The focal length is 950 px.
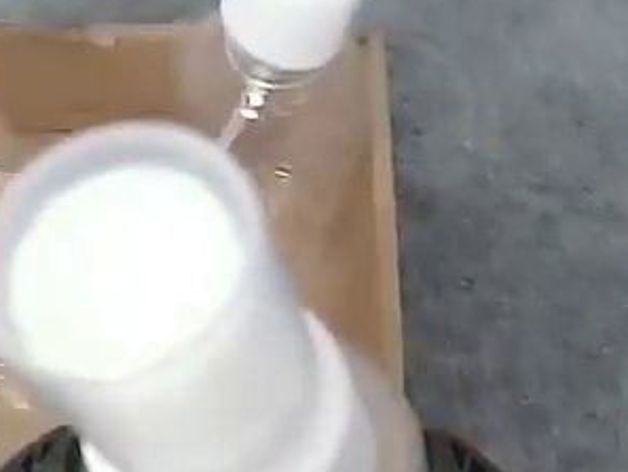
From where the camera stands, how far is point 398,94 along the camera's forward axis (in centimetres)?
30.6

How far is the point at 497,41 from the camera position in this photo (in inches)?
12.40

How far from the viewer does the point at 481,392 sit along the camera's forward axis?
0.265 metres

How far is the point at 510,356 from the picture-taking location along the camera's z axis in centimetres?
26.9

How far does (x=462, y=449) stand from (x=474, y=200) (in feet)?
0.566

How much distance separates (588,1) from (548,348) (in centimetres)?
12.2

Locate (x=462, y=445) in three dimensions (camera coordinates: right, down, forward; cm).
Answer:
(2.0, 2.8, 12.7)

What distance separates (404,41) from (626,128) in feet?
0.244

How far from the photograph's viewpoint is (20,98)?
0.276 m

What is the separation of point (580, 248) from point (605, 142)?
3.8 cm

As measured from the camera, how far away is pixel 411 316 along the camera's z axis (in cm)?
27.6

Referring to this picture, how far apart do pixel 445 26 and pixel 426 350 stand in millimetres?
111

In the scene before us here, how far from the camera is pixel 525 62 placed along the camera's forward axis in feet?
1.023

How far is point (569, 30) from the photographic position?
317 millimetres

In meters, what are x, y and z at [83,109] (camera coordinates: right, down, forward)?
(-0.068, -0.037, 0.282)

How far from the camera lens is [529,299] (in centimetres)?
27.6

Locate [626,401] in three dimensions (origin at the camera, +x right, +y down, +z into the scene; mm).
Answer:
(87, 46, 264)
